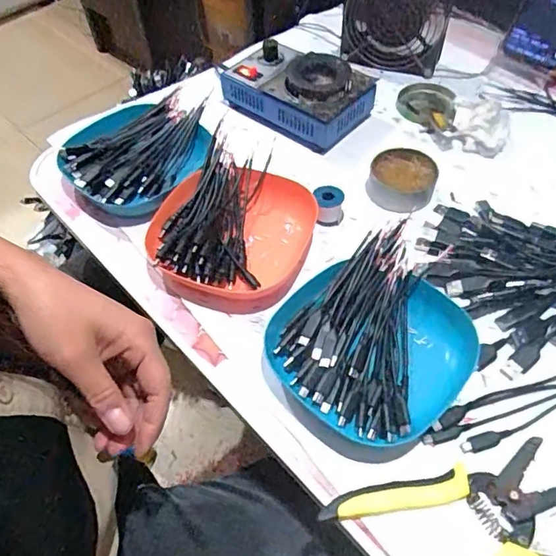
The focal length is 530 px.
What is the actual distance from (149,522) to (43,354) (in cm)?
19.8

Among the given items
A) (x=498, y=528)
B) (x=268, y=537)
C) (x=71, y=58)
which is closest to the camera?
(x=498, y=528)

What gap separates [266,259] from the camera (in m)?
0.472

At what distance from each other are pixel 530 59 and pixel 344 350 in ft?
1.492

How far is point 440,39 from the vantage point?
617mm

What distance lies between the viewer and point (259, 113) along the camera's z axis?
0.584 metres

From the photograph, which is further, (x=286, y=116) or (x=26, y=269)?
(x=286, y=116)

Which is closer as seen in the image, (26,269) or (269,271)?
(26,269)

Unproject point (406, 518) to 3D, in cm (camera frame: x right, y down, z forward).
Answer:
(8.2, 15.4, 33.8)

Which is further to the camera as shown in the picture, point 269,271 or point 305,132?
point 305,132

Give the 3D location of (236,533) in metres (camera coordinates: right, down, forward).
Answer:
(-0.033, 0.203, 0.419)

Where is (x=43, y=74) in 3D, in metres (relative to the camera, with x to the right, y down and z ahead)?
(-0.733, -0.634, 1.642)

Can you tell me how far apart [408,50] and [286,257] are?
0.339 m

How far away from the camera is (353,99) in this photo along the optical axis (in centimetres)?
55.1

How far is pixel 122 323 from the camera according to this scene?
344mm

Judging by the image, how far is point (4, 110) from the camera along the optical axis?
1687 mm

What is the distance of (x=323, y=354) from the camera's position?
15.19 inches

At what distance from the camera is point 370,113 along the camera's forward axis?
596 mm

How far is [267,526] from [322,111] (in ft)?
1.269

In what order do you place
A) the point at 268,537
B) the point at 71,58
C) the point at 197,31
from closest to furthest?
the point at 268,537 → the point at 197,31 → the point at 71,58

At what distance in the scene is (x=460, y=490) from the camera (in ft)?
1.124

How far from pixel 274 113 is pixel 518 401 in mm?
371

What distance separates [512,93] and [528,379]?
36.2 cm
